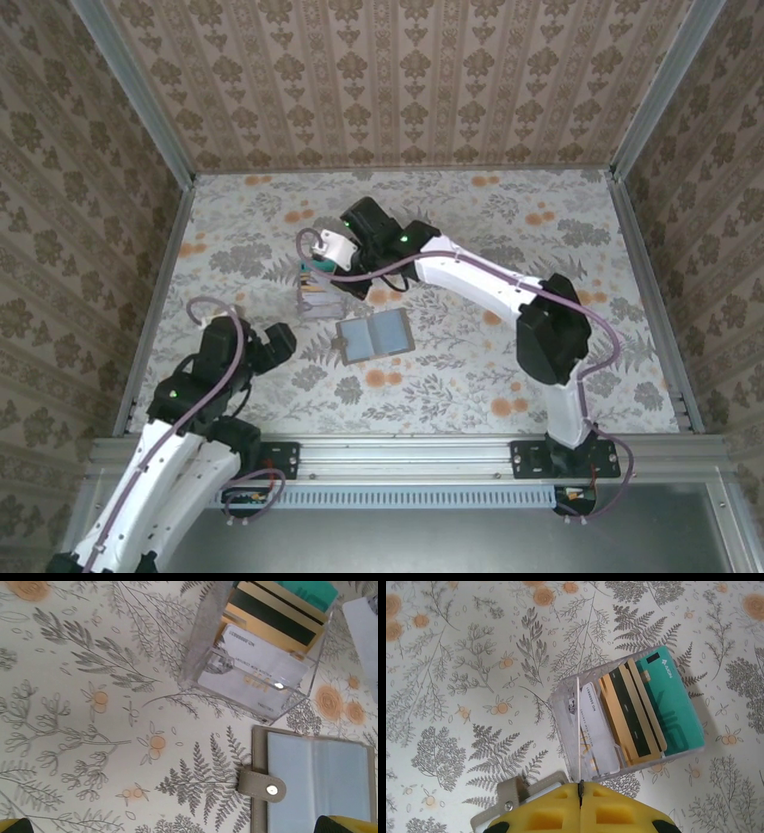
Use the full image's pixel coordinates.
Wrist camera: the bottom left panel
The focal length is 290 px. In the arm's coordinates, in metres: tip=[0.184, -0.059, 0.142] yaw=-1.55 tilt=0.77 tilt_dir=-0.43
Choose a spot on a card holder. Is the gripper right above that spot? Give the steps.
Card holder: pixel (317, 795)
Where the gripper would land: (103, 809)
Offset right in the image ≈ 0.204 m
Offset up in the image ≈ 0.006 m
Image right, in the arm's axes = (cos(yaw), sin(yaw)) = (cos(-1.55), sin(-1.55)) = (0.021, -1.000)
Image up, in the arm's axes = (-sin(yaw), cos(yaw)) = (1.000, 0.021)
Move = offset right · image right + offset up · image up = 0.204 · (0.021, -1.000) + 0.006 · (1.000, 0.021) = (0.010, -0.204) m
New position = tip + move = (0.184, -0.059) + (0.010, -0.204) = (0.194, -0.263) m
Distance to move = √(0.010² + (-0.204)²) = 0.204 m
Lined up (within 0.02 m)? 0.204 ≥ 0.02, so no
